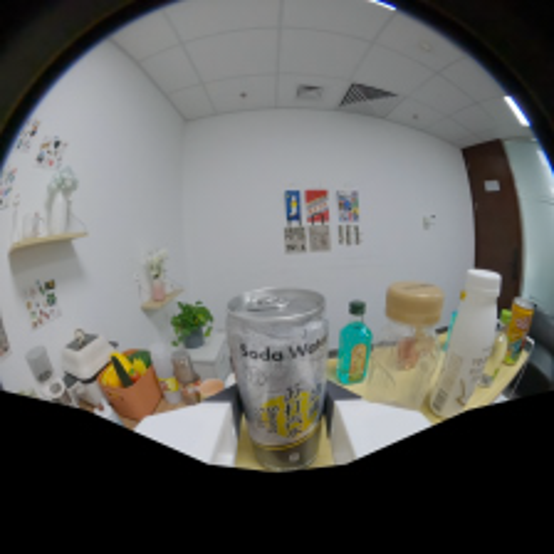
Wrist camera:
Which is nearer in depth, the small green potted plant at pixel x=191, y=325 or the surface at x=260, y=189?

small green potted plant at pixel x=191, y=325

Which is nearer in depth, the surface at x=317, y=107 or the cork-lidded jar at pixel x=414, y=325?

cork-lidded jar at pixel x=414, y=325

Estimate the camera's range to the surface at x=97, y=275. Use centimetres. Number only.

73.1

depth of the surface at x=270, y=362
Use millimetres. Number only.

87

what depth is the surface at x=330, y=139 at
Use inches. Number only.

67.3

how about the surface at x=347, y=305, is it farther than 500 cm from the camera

No

